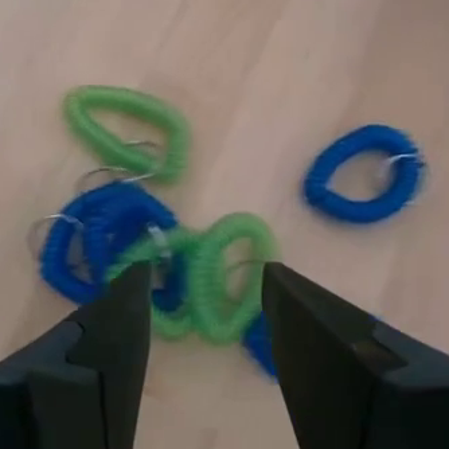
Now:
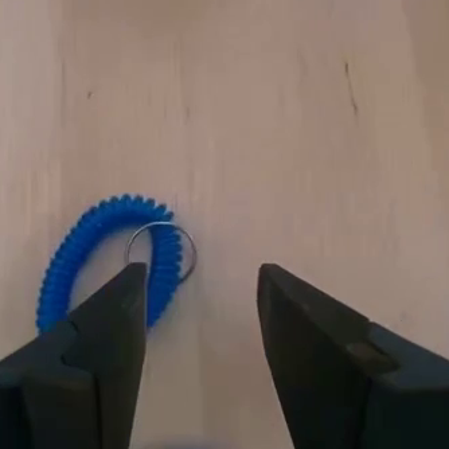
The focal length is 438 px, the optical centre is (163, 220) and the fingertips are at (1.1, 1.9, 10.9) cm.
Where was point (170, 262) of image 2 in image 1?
[405, 191]
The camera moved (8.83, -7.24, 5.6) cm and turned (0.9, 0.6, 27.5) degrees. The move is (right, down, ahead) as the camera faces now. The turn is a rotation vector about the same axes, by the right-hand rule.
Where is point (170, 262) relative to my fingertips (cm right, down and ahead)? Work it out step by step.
Same point in image 1: (405, 191)
Lens distortion: small
Without the rotation = (405, 191) rotated by (-0.9, -0.6, -27.5) degrees = (360, 91)
Parallax in x = 360 - 170 = 190 px
Pixels from centre = 360 - 163 = 197 px
Depth = (focal length * move right - pixels from centre * move ahead) / parallax = (438 * 8.83 - 197 * 5.6) / 190 = (3867.54 - 1103.2) / 190 = 2764.34 / 190 = 14.5 cm
Right of the camera = (x - centre x) * depth / focal length = (170 - 163) * 14.5 / 438 = 0.2 cm
Down from the camera = (y - centre y) * depth / focal length = (262 - 220) * 14.5 / 438 = 1.4 cm
From the fingertips = (right, down, depth) - fingertips = (0.2, 1.4, 14.5) - (1.1, 1.9, 10.9) = (-0.9, -0.5, 3.6) cm
Between the fingers? no
